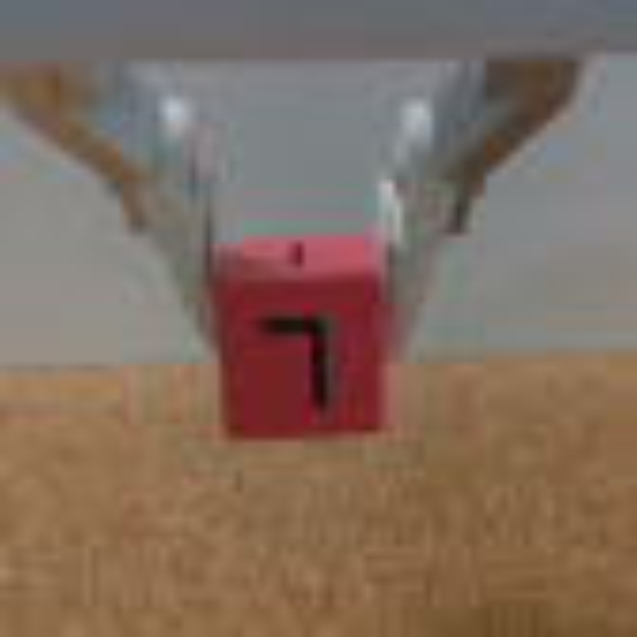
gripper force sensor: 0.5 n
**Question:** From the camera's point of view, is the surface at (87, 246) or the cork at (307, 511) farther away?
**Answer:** the surface at (87, 246)

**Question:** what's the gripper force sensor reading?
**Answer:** the gripper force sensor reads 0.5 n.

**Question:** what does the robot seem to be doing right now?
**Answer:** it seems to be picking up or moving a block with its gripper.

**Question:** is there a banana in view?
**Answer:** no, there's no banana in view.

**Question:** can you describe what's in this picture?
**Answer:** a two-fingered gripper is holding a red block with black markings over a speckled brown, cork-like surface, with a plain grey area behind it.

